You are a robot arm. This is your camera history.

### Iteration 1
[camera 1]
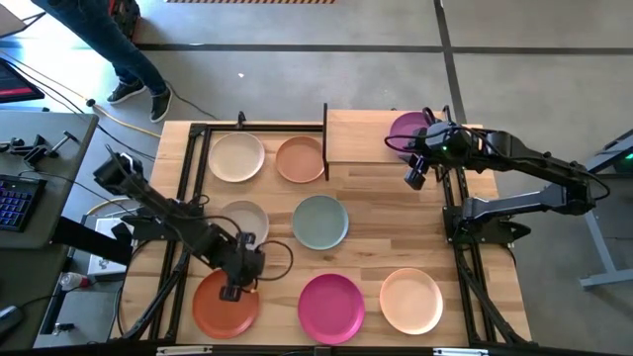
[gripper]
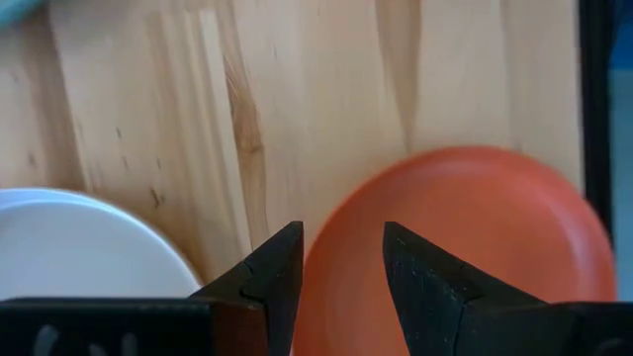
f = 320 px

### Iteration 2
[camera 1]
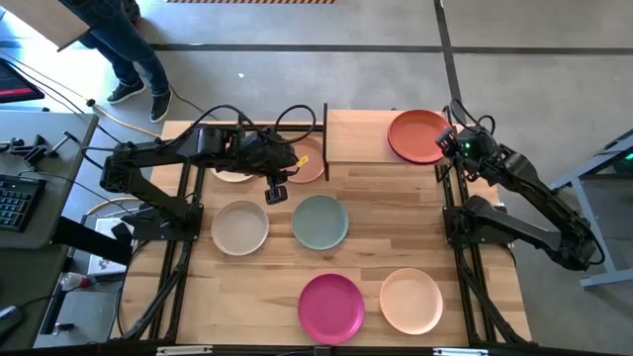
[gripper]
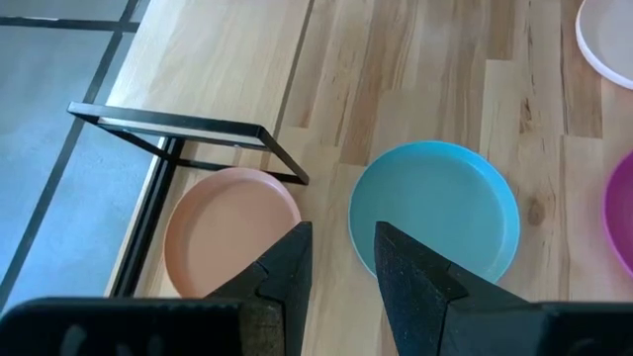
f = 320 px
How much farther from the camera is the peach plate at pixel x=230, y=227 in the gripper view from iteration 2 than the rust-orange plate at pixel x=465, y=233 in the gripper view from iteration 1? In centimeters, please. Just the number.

21.7

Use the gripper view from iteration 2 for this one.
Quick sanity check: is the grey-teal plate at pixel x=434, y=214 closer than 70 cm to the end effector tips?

Yep.

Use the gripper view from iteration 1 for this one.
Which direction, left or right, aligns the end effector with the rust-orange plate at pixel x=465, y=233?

right

